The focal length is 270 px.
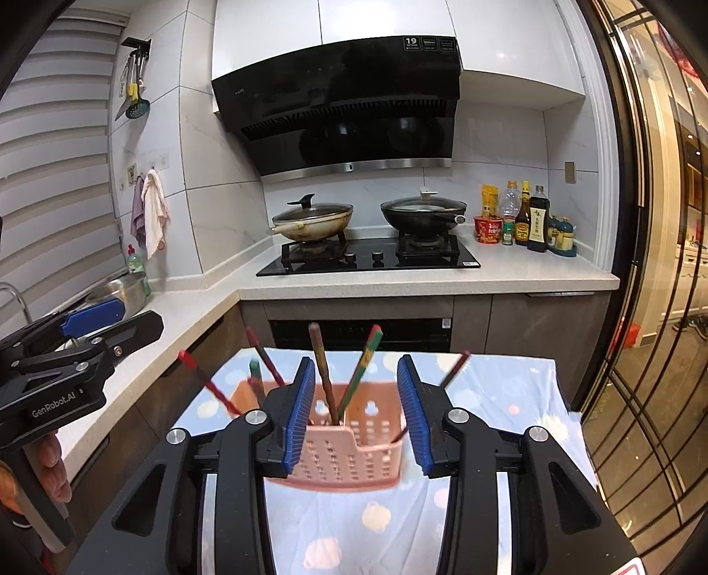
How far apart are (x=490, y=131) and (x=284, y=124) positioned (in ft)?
3.002

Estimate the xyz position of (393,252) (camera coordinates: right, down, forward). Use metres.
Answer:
(0.138, -0.164, 0.997)

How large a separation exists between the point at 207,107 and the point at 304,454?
1133 millimetres

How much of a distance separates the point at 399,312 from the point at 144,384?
697 millimetres

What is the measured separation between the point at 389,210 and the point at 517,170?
0.732m

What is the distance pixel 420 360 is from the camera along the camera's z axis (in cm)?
50.6

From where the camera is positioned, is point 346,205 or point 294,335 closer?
point 294,335

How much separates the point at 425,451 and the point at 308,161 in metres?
1.243

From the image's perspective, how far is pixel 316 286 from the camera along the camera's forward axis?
30.99 inches

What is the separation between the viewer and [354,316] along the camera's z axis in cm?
81.9

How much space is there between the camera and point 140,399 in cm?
42.7

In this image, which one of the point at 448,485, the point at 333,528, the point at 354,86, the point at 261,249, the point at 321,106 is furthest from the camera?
the point at 261,249

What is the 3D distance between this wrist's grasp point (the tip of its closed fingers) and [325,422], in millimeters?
219

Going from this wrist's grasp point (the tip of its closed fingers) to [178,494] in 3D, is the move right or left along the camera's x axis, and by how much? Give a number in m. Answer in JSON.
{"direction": "left", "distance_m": 0.047}

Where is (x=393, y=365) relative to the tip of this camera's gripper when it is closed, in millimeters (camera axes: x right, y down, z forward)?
(70, 92, 376)

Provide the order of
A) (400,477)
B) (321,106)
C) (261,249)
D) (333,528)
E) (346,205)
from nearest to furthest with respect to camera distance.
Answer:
(333,528) < (400,477) < (321,106) < (346,205) < (261,249)

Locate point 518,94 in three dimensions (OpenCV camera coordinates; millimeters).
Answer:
(659, -822, 732)

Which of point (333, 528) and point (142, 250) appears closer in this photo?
point (333, 528)

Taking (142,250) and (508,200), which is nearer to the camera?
(142,250)

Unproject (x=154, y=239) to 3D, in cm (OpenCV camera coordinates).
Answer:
(-69.3, -20.2, 74.7)

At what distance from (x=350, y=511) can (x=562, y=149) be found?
1.418m

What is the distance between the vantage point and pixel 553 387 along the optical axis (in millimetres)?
388

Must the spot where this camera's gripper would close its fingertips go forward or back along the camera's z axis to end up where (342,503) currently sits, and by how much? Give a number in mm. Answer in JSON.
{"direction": "forward", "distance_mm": 141}

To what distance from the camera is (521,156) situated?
1.008m

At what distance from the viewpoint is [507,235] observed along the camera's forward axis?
3.321ft

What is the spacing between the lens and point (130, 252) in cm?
81.2

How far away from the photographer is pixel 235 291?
82.1 cm
